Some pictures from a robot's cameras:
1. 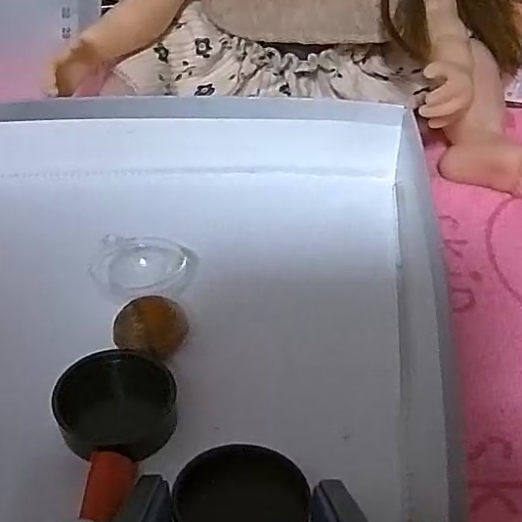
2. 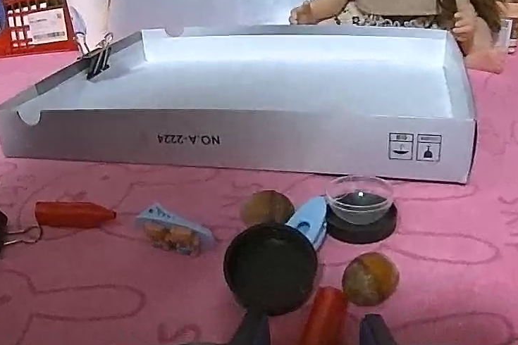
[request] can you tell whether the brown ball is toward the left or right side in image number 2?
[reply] Right
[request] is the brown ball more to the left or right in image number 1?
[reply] Left
